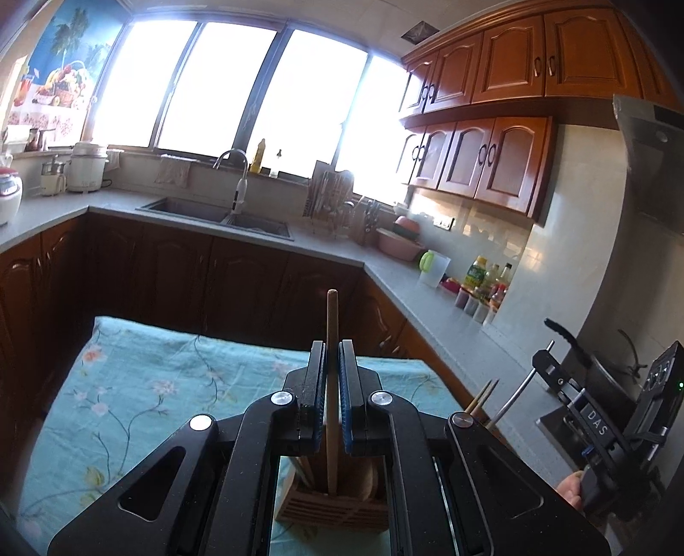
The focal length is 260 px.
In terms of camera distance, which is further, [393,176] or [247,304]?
[393,176]

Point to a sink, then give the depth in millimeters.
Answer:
(213, 213), 1337 millimeters

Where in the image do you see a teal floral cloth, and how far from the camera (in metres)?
(149, 385), 0.322 metres

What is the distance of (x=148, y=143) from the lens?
132.7 cm

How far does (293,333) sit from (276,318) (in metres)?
0.12

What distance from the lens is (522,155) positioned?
704 mm

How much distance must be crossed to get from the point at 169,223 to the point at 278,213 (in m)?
0.71

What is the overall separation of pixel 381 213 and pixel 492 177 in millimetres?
832

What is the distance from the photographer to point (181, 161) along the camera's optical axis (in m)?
1.30

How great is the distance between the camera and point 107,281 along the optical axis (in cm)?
96.5

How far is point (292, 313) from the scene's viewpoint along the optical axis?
127.0 centimetres

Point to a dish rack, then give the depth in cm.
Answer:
(329,197), 144.5 cm

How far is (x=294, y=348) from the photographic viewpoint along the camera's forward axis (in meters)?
1.35

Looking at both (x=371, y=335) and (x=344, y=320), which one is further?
(x=344, y=320)

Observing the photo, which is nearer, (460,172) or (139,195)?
(460,172)

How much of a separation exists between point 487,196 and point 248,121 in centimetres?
149.0

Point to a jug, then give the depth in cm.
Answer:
[434,267], 119.8 cm

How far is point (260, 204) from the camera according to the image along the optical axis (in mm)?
1505

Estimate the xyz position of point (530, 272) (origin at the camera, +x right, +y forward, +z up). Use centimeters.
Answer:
(68.4, 70.4, 2.9)

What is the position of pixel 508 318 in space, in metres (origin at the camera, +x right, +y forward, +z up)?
(0.631, 0.764, -0.132)

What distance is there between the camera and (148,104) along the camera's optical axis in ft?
3.96

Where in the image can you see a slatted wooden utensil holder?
(329,509)
